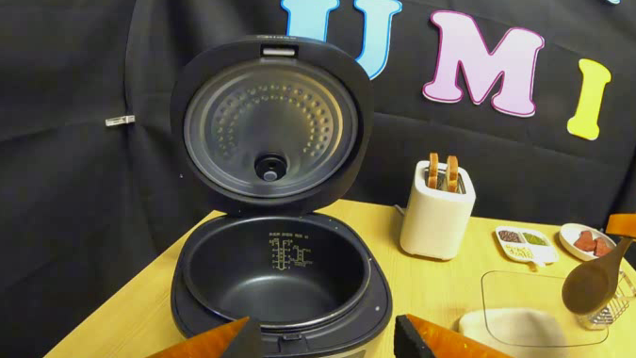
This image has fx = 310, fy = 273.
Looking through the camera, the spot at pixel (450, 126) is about 30.4 inches away.
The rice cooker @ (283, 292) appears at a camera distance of 15.9 inches.
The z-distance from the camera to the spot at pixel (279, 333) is 8.7 inches.
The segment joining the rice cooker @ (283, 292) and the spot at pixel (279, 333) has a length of 7.4 inches.
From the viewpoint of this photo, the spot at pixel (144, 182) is 35.3 inches away.
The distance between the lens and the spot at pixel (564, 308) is 14.4 inches.
